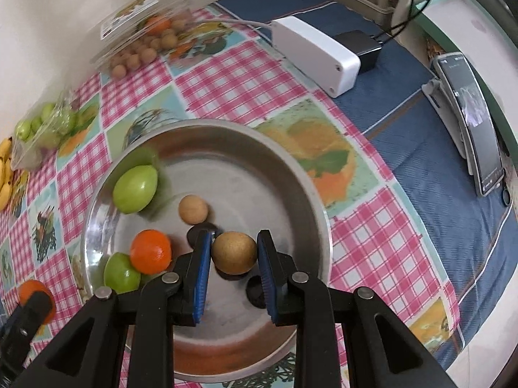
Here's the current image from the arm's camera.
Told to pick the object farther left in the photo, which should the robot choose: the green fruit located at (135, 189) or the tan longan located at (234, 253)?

the green fruit

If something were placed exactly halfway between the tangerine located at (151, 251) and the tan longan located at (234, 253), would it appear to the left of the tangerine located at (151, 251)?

no

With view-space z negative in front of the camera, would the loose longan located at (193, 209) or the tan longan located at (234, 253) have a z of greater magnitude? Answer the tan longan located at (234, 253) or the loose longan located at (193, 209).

the loose longan

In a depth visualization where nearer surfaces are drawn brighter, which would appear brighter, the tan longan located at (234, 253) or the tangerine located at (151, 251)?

the tan longan

